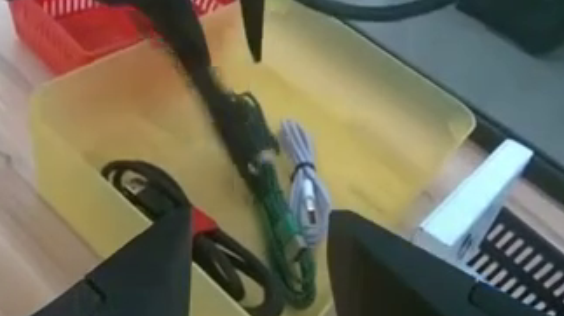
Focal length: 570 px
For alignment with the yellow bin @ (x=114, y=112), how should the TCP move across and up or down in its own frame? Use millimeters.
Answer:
Left: 75 millimetres and down: 66 millimetres.
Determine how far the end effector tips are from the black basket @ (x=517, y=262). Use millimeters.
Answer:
314 millimetres.
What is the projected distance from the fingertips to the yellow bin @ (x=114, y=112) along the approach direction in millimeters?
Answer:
266 millimetres.
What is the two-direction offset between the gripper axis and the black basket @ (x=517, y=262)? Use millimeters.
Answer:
Right: 184 millimetres and down: 146 millimetres.
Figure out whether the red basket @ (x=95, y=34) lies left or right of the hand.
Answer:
Left.
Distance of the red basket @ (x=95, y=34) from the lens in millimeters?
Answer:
459 millimetres.
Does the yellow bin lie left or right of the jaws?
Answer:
Left.
